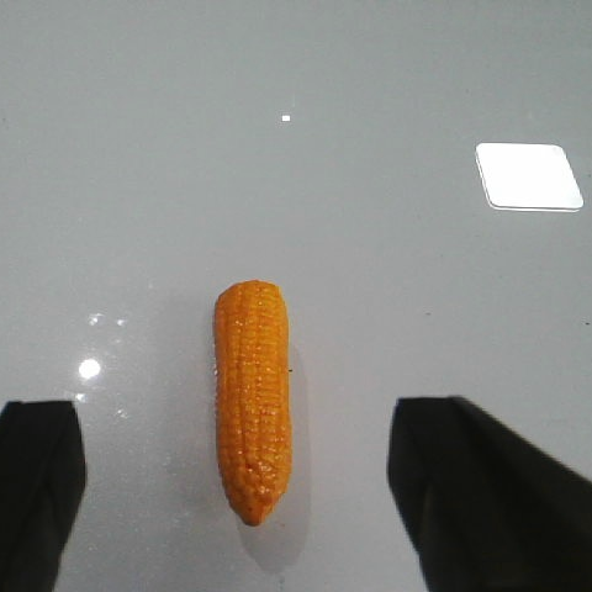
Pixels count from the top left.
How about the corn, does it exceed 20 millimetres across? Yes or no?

Yes.

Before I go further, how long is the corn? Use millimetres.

~132 millimetres.

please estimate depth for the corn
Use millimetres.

~338 millimetres.

